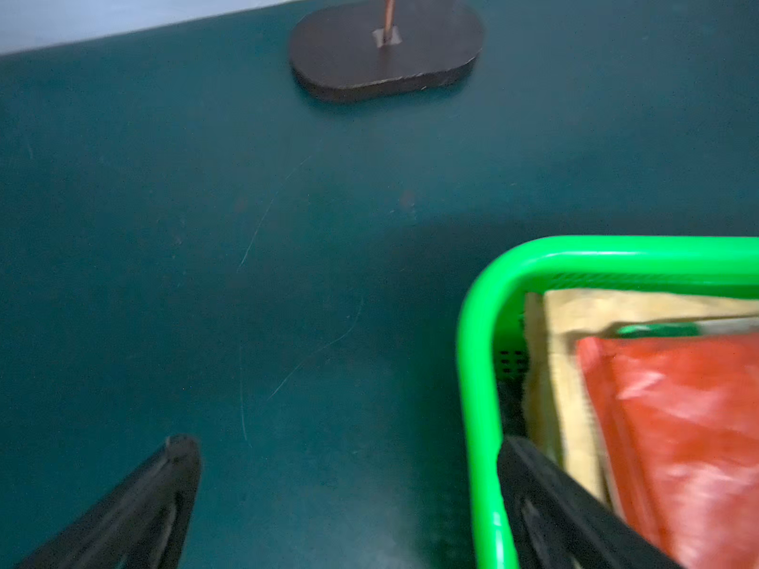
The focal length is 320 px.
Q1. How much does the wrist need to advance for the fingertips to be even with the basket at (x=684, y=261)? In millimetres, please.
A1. 104 mm.

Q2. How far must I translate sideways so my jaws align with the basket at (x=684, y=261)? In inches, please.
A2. Right by 7.6 in.

